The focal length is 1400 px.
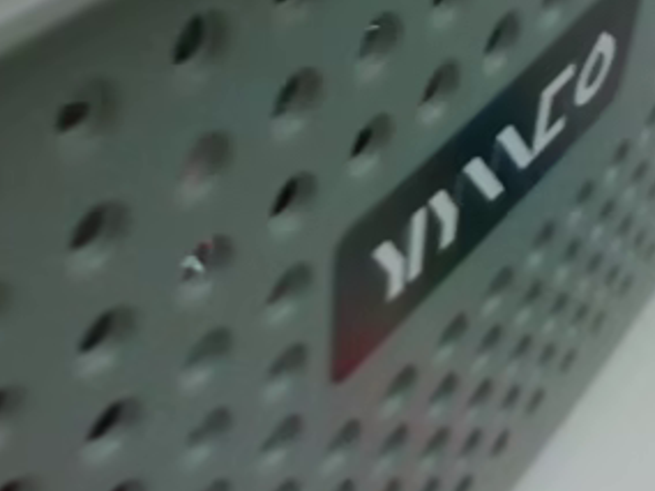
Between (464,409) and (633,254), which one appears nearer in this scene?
(464,409)

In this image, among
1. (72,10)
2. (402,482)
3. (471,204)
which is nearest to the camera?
(72,10)

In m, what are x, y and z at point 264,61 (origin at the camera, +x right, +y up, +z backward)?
(-0.004, 0.013, -0.099)

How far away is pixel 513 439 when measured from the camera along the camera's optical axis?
20.4 centimetres

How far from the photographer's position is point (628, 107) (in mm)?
176

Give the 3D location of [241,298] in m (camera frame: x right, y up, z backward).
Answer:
(-0.007, -0.004, -0.114)

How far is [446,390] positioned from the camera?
0.17 m

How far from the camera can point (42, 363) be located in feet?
0.32

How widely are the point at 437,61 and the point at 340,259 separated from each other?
19mm

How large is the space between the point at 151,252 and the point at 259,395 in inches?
1.14

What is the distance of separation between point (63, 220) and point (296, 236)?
30mm

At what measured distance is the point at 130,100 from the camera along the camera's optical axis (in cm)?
8.9

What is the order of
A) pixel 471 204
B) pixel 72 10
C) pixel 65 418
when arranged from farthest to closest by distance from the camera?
pixel 471 204 → pixel 65 418 → pixel 72 10

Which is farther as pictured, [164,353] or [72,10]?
[164,353]

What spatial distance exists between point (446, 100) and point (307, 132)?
0.073 feet

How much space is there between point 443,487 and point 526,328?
2.4 cm

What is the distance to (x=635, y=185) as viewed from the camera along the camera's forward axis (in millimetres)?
199

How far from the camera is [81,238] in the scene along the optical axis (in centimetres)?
9.4

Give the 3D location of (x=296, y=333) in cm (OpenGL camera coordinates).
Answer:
(-0.3, -0.8, -12.5)

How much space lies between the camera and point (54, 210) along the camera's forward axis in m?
0.09

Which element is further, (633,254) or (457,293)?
(633,254)

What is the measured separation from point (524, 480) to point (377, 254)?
4.92 inches

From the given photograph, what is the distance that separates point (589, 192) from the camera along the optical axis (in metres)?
0.18
